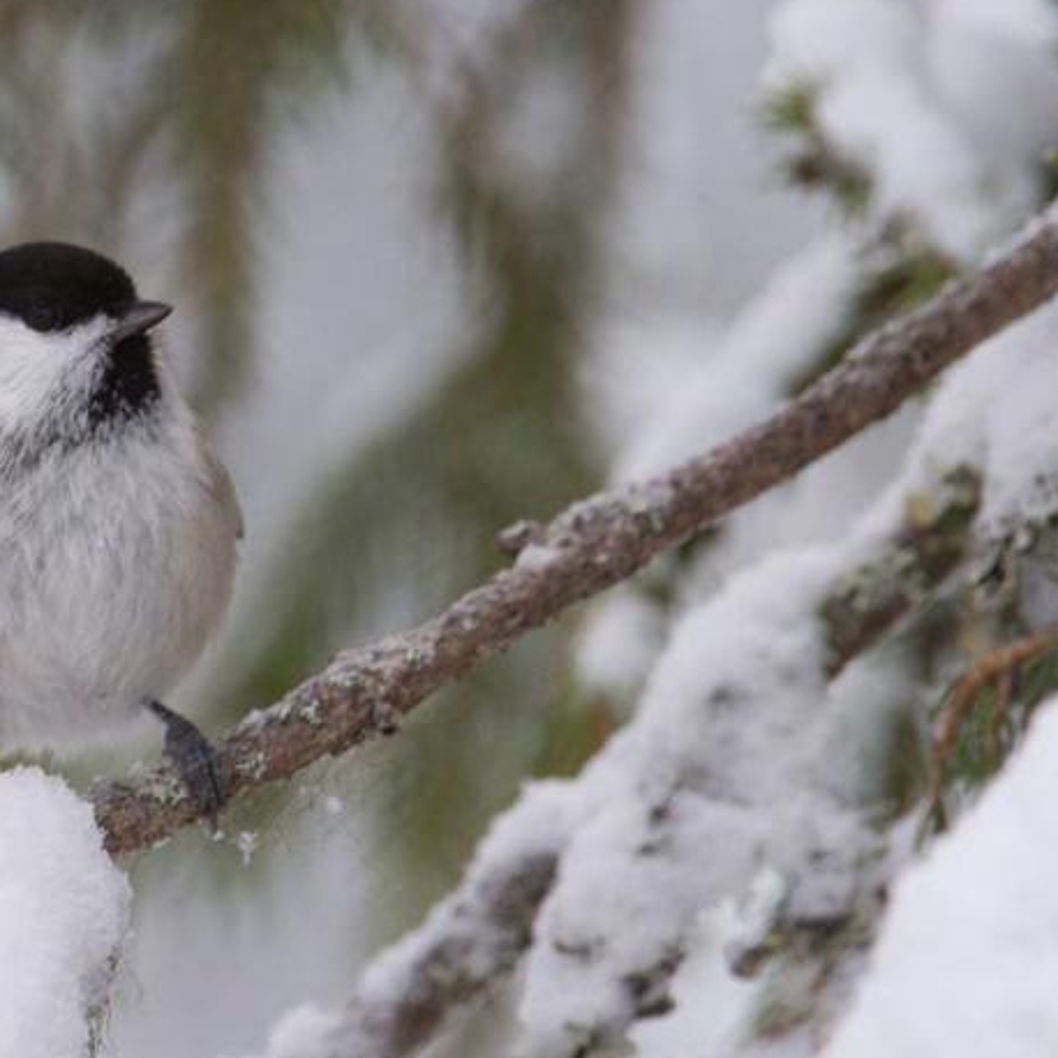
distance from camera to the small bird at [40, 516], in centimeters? 45.2
